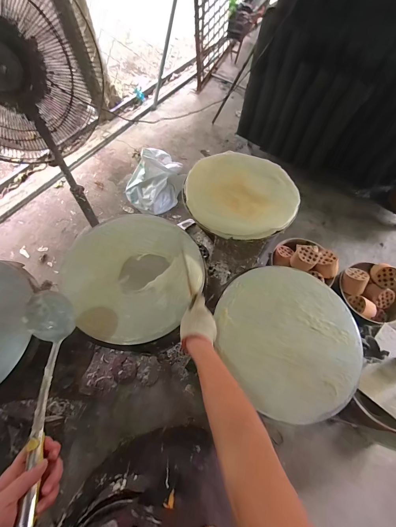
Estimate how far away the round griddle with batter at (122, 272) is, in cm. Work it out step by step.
Opposite edges: (57, 280), (205, 279)
Actual size ≈ 41.1 cm
Size in the image = √((205 − 57)² + (280 − 279)²) = 148 px
Focal length ≈ 240 px
Depth = focal length × actual size / size in the image = 240 × 41.1 / 148 = 66.6 cm
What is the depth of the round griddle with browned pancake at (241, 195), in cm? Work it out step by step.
Opposite edges: (184, 195), (300, 195)
Actual size ≈ 38.9 cm
Size in the image = 300 − 184 = 116 px
Depth = focal length × actual size / size in the image = 240 × 38.9 / 116 = 80.5 cm
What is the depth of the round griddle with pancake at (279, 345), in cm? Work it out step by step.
Opposite edges: (290, 268), (290, 425)
Actual size ≈ 41.3 cm
Size in the image = 425 − 268 = 157 px
Depth = focal length × actual size / size in the image = 240 × 41.3 / 157 = 63.1 cm
